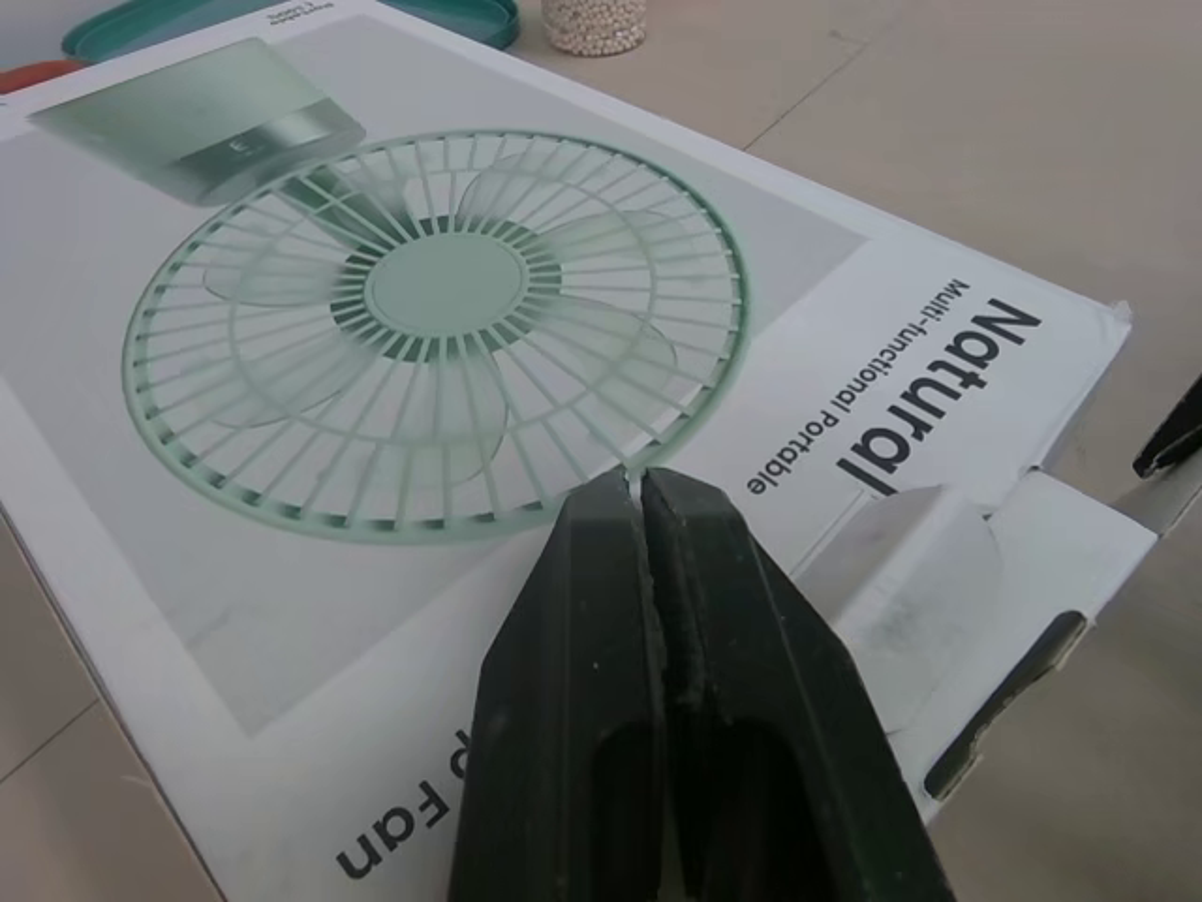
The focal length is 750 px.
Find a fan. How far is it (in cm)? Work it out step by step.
Position in the image: (423, 333)
Endpoints: (125, 360), (744, 314)
Span in pixels = √((744 − 125)² + (360 − 314)²) = 621 px
Actual span ≈ 10.3 cm
Distance = focal length × actual span ÷ span in pixels = 750 × 10.3 ÷ 621 = 12.4 cm
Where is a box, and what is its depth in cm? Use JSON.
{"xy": [361, 282], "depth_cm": 13.2}
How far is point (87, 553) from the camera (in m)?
0.098
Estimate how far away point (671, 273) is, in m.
0.131
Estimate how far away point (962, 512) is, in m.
0.102
